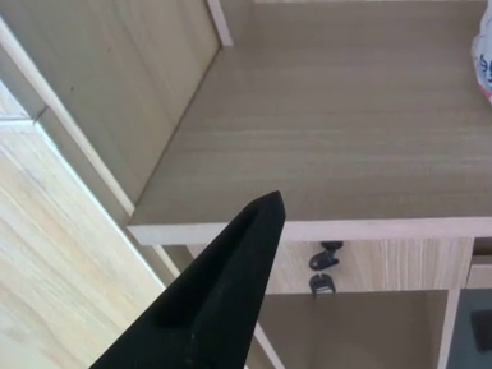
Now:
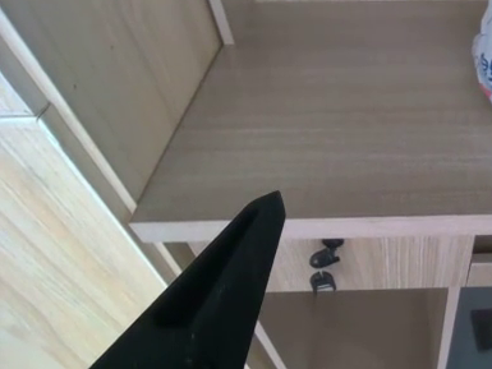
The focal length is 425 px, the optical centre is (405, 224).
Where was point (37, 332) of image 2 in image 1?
[36, 335]
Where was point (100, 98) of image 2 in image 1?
[98, 101]
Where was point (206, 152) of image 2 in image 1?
[205, 154]
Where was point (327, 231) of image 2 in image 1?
[327, 234]
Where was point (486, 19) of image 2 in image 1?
[485, 20]
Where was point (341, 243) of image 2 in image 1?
[341, 245]
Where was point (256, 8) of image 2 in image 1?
[255, 9]
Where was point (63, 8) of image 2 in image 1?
[60, 10]
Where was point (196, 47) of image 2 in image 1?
[194, 49]
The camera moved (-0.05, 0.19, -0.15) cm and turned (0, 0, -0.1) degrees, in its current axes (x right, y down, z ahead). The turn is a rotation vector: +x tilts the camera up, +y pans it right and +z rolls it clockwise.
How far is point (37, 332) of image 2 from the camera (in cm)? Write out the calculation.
Same point in image 1: (36, 335)
Lens distortion: small
Without the rotation = (36, 335) rotated by (0, 0, 0.1) degrees = (36, 334)
Shift in y = 334 - 332 = 2 px, too small to triangulate
Estimated depth ≈ 51.2 cm
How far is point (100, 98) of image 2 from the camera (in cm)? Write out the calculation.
Same point in image 1: (98, 101)
Lens distortion: small
Without the rotation = (98, 101) rotated by (0, 0, 0.1) degrees = (98, 100)
Shift in x = 98 - 100 = -2 px, too small to triangulate
Estimated depth ≈ 33.8 cm
